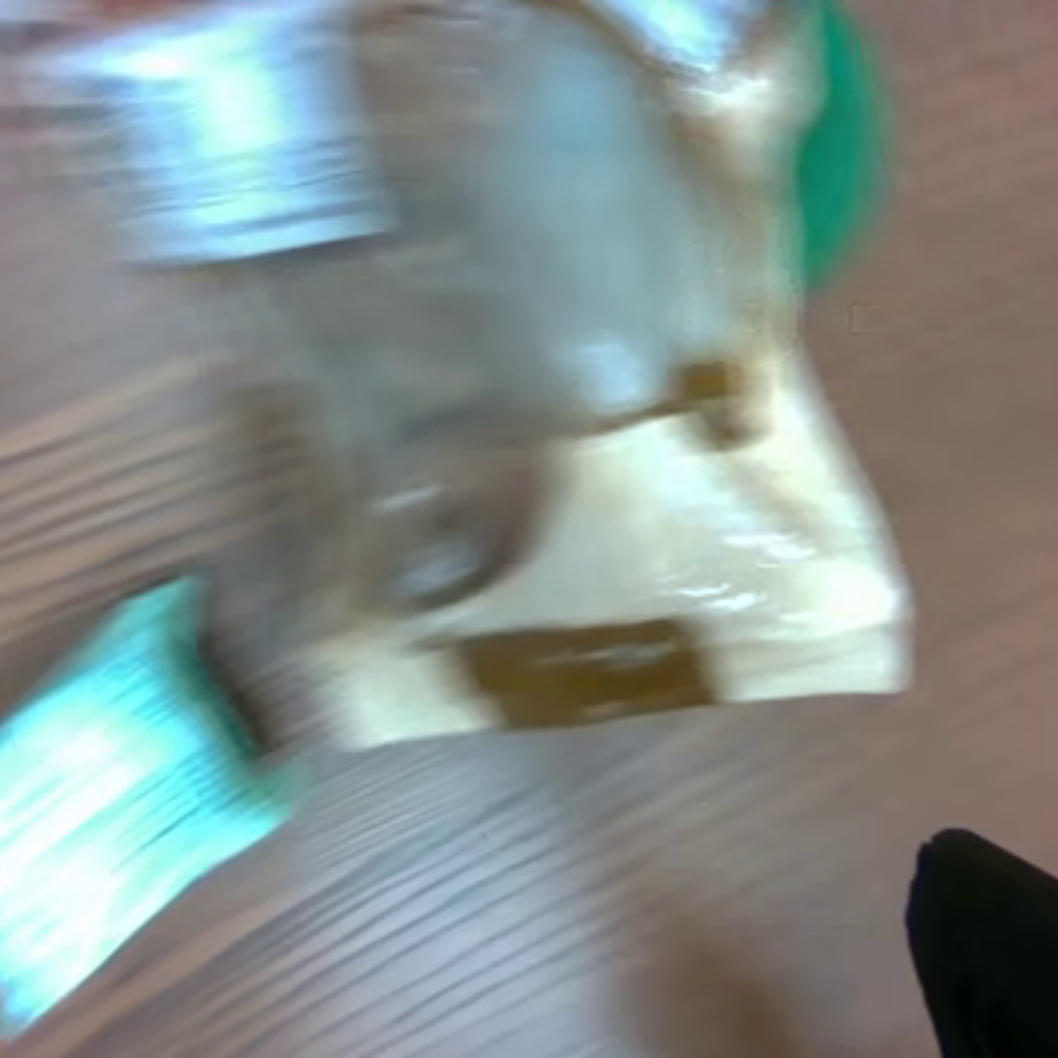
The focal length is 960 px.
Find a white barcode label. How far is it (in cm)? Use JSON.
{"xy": [248, 177], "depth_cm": 24.3}
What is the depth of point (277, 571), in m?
0.27
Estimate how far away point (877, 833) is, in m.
0.32
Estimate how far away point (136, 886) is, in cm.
26.7
